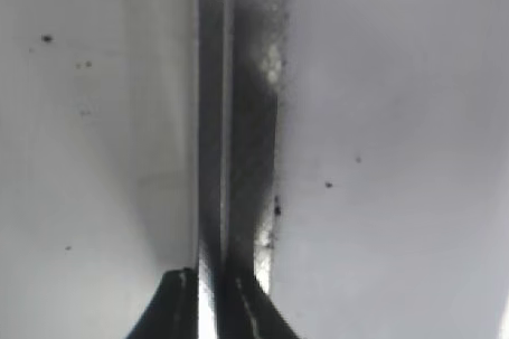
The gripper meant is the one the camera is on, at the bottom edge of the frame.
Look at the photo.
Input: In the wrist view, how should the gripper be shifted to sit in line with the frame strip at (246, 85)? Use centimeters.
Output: right: 1 cm, then up: 5 cm
